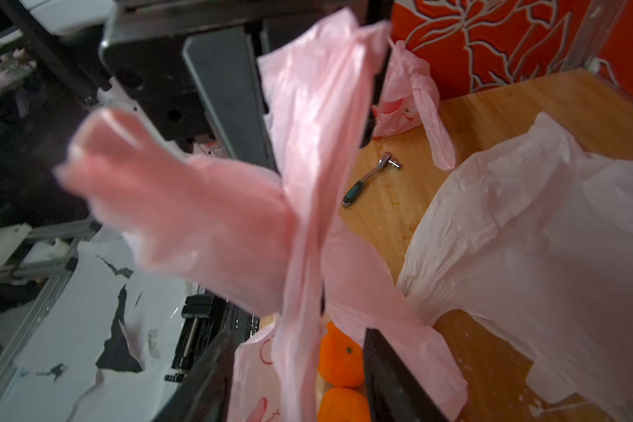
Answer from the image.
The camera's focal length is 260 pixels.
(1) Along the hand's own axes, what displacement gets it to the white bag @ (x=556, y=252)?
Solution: 0.358 m to the right; 0.136 m down; 0.231 m forward
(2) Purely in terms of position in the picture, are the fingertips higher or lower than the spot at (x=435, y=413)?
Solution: higher
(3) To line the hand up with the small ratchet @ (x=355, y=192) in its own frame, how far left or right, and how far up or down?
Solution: 0.108 m to the right; 0.133 m down
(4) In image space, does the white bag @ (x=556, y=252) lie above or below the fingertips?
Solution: above
